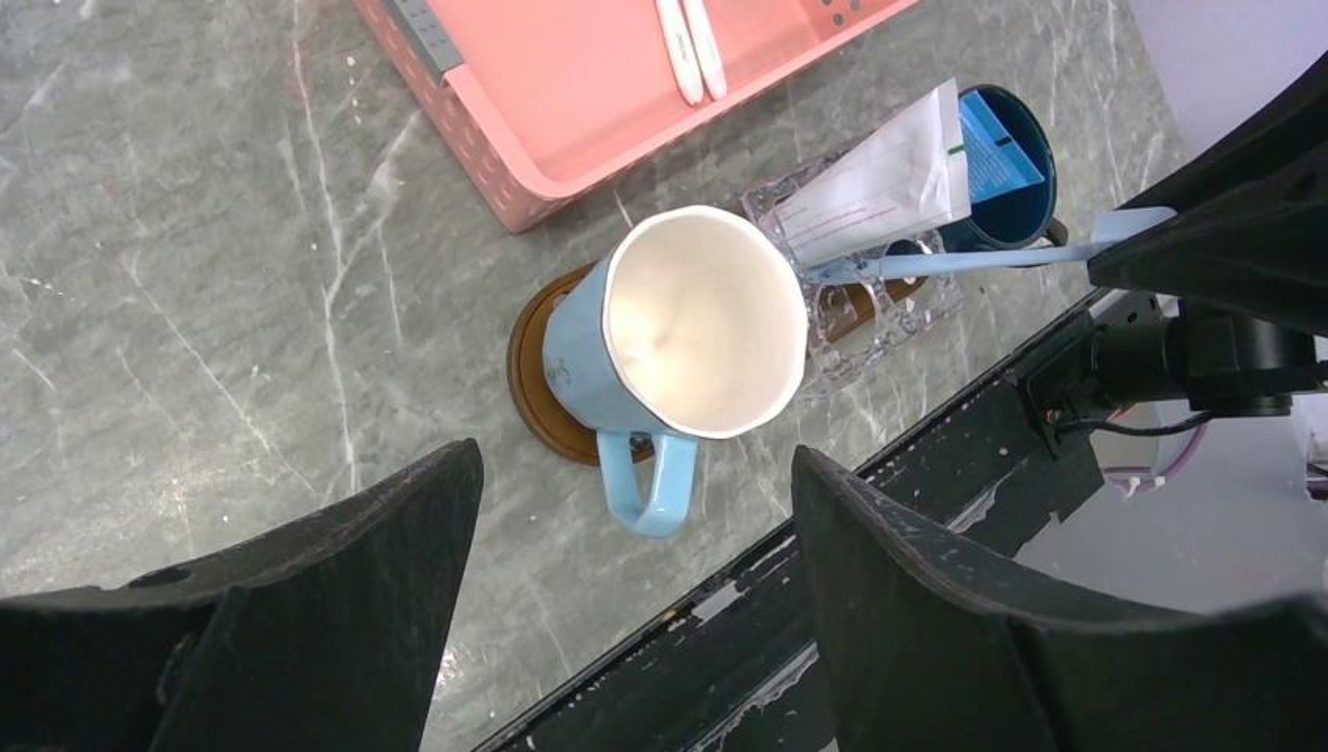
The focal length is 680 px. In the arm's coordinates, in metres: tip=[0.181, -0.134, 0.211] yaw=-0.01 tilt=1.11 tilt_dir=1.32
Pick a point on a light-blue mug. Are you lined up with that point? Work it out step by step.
Light-blue mug: pixel (675, 337)
Spot straight below the gripper: (468, 478)
Error right in the picture ≈ 0.078 m
Error up in the picture ≈ 0.066 m
Picture right, in the arm's axes = (cos(yaw), sin(yaw)) = (cos(-0.01), sin(-0.01)) = (1.000, -0.010)
Picture up, in the arm's axes = (-sin(yaw), cos(yaw)) = (0.010, 1.000)
Move = error right × picture right + error up × picture up = 0.078 × (1.000, -0.010) + 0.066 × (0.010, 1.000) = (0.079, 0.065) m
Goal = tip + move = (0.181, -0.134) + (0.079, 0.065) = (0.260, -0.069) m
Length of the move = √(0.079² + 0.065²) = 0.102 m
Lined up (within 0.02 m)? 0.102 ≥ 0.02, so no
